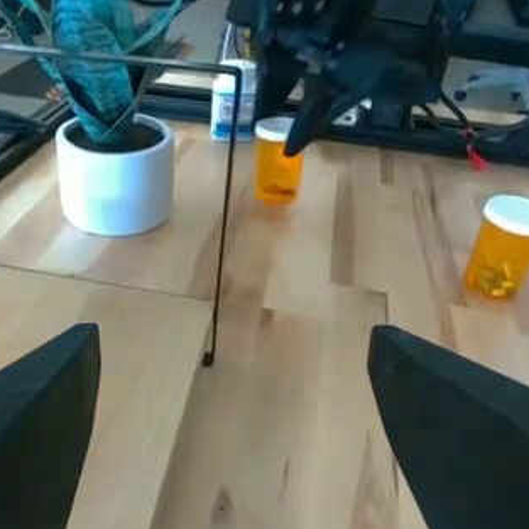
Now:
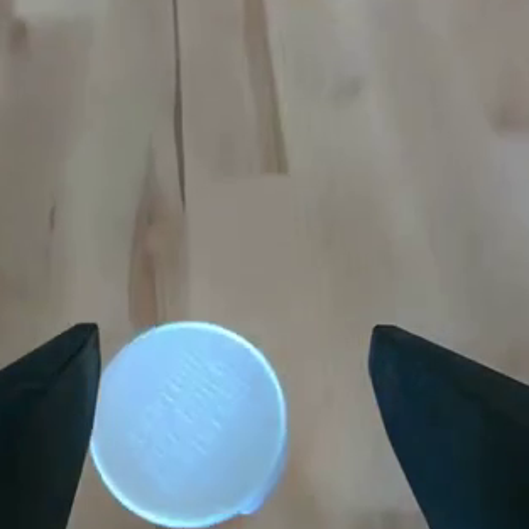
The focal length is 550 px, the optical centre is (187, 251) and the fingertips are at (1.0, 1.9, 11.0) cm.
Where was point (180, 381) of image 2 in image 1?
out of view
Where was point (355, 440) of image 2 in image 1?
out of view
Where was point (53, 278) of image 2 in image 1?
[286, 521]
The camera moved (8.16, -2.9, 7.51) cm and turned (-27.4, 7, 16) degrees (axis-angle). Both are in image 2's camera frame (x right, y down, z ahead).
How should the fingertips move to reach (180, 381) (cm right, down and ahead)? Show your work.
Same point in image 1: out of view, so can't triangulate
Depth ~ 13.9 cm
Right of the camera = (x - centre x) * depth / focal length = (180 - 187) * 13.9 / 550 = -0.2 cm
Down from the camera = (y - centre y) * depth / focal length = (381 - 251) * 13.9 / 550 = 3.3 cm
Offset = (right, down, depth) - fingertips = (-0.2, 3.3, 13.9) - (1.0, 1.9, 11.0) = (-1.2, 1.4, 2.9) cm
Between the fingers? no
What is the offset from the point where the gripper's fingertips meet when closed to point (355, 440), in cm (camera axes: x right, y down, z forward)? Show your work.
Same point in image 1: out of view, so can't triangulate
Depth ~ 19.2 cm
Right of the camera = (x - centre x) * depth / focal length = (355 - 187) * 19.2 / 550 = 5.9 cm
Down from the camera = (y - centre y) * depth / focal length = (440 - 251) * 19.2 / 550 = 6.6 cm
Offset = (right, down, depth) - fingertips = (5.9, 6.6, 19.2) - (1.0, 1.9, 11.0) = (4.9, 4.7, 8.2) cm
Between the fingers? no
